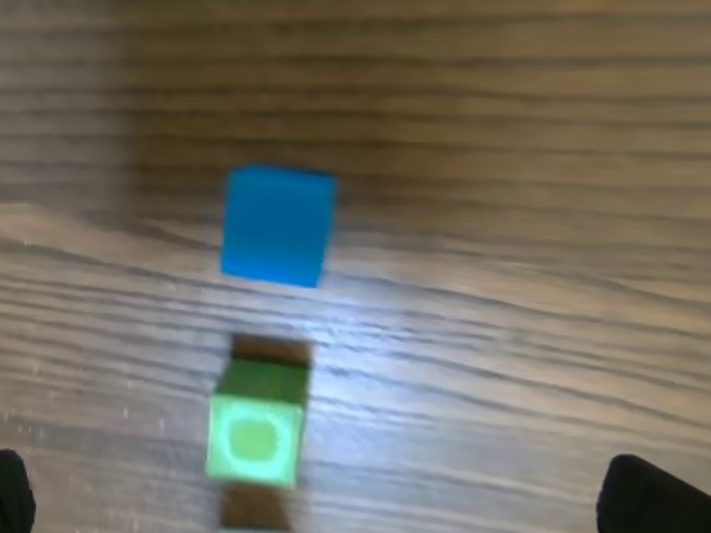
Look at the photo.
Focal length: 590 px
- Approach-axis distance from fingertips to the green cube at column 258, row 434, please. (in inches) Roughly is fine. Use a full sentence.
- The forward distance from the fingertips along the tool axis to the green cube at column 258, row 434 is 2 inches.
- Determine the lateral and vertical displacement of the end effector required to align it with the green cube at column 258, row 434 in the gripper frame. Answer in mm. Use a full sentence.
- To center the green cube at column 258, row 434 on the tool axis, the gripper moves 17 millimetres left and 37 millimetres down.
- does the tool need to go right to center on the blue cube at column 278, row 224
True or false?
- false
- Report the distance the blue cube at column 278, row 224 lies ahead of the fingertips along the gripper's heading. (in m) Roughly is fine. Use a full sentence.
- Looking down the gripper's axis, the fingertips are behind the blue cube at column 278, row 224 by 0.07 metres.
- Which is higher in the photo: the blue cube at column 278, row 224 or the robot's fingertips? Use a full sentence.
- The blue cube at column 278, row 224 is higher in the photo.
